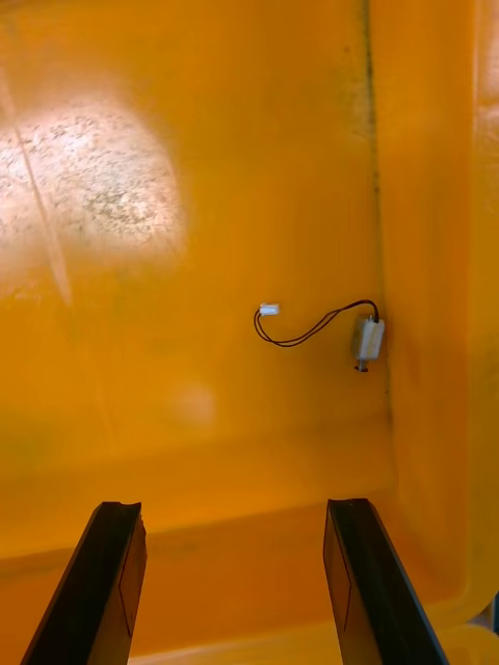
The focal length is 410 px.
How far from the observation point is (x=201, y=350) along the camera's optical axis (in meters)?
0.207

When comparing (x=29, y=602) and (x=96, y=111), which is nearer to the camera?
(x=96, y=111)

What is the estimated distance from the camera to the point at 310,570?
20.7 cm

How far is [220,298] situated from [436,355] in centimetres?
9.8

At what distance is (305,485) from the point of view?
0.776 feet

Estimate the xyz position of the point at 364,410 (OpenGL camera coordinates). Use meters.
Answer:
(0.068, -0.048, -0.223)

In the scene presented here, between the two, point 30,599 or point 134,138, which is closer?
point 134,138

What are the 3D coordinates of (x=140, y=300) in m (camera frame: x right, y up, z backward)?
(-0.048, 0.011, -0.198)

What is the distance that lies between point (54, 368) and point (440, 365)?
0.180 meters

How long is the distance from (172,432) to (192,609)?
85mm

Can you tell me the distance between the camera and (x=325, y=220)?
19.0 centimetres

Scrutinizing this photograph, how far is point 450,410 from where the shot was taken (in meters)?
0.162

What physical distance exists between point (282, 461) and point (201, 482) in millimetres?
48

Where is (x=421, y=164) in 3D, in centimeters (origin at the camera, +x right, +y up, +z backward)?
(6.7, 5.8, -14.9)

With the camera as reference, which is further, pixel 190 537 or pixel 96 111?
pixel 190 537

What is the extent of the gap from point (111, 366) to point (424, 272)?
5.97 inches

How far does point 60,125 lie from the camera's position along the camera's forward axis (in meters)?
0.173

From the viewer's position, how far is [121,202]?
7.22 inches

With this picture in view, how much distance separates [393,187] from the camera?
0.174 metres

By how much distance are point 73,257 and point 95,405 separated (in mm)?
78

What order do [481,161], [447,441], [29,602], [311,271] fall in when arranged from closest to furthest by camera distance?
[481,161] → [447,441] → [311,271] → [29,602]

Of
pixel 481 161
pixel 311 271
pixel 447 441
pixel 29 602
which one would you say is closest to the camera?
pixel 481 161

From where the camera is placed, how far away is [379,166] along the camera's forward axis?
18.1 cm
